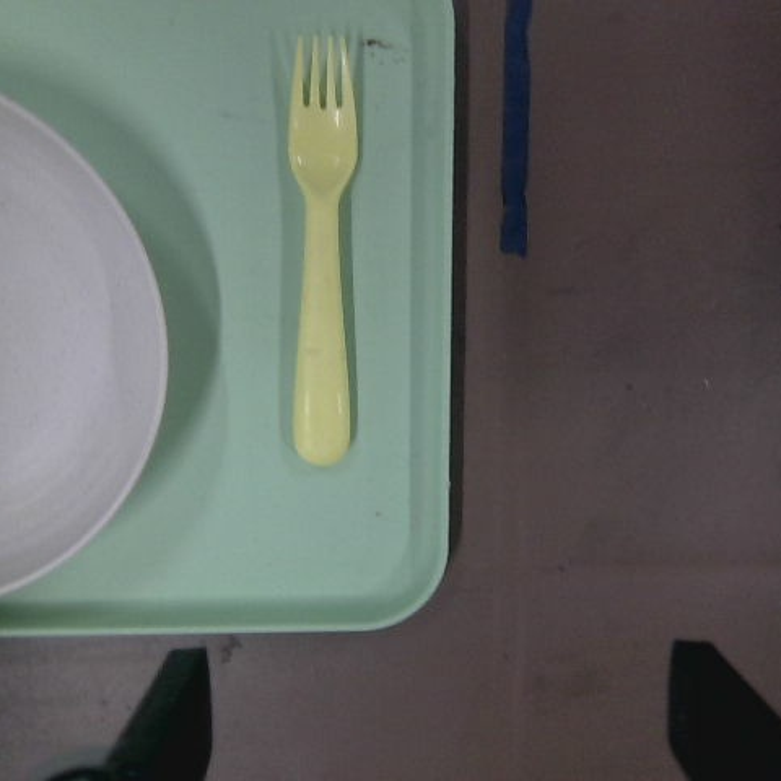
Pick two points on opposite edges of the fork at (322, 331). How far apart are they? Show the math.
Real size ≈ 13.9 cm
Edge pixels: (322, 101), (322, 464)
Apparent size = 464 - 101 = 363 px
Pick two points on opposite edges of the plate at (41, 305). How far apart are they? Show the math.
Real size ≈ 18.0 cm
Edge pixels: (11, 101), (11, 589)
Apparent size = 589 - 101 = 488 px
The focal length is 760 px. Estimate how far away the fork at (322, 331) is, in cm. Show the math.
Distance = focal length * real size / apparent size = 760 * 13.9 / 363 = 29.1 cm
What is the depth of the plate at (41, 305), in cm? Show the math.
Distance = focal length * real size / apparent size = 760 * 18.0 / 488 = 28.0 cm
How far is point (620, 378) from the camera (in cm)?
30.4
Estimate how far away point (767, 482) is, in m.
0.312
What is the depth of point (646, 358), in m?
0.303
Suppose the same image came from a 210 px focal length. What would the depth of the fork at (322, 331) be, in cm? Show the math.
Distance = focal length * real size / apparent size = 210 * 13.9 / 363 = 8.0 cm
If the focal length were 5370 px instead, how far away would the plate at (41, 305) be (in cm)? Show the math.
Distance = focal length * real size / apparent size = 5370 * 18.0 / 488 = 198.1 cm
